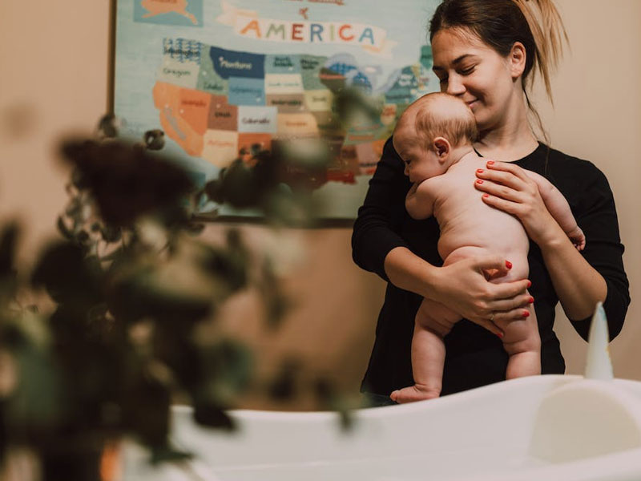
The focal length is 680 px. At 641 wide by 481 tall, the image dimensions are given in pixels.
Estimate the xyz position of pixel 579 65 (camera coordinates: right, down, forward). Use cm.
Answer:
(81, -54, 209)

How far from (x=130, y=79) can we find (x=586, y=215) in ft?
3.95

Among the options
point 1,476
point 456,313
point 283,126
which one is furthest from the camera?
point 283,126

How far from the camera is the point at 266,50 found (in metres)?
1.88

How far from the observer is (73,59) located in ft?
5.91

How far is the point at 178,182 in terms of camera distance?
28 centimetres

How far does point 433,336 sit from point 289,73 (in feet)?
2.89

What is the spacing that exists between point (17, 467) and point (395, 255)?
1.16 meters

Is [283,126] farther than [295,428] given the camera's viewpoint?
Yes

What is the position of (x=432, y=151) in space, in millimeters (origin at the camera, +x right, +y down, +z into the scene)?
(248, -198, 1497)

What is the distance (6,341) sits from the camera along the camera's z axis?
255 millimetres

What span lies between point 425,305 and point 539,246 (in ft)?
0.90

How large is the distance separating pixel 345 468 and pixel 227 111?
123cm

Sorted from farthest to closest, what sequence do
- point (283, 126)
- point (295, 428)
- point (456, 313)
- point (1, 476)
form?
1. point (283, 126)
2. point (456, 313)
3. point (295, 428)
4. point (1, 476)

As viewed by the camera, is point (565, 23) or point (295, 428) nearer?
point (295, 428)

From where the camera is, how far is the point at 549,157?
5.25 feet

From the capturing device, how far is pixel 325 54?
75.3 inches

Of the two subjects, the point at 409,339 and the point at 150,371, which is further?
the point at 409,339

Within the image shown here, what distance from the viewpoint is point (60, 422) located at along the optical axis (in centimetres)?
27

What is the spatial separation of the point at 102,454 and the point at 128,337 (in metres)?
0.05

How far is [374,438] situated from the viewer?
876 mm

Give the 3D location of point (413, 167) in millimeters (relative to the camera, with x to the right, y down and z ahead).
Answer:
(210, -163, 1516)

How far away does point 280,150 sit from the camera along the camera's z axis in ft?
1.03
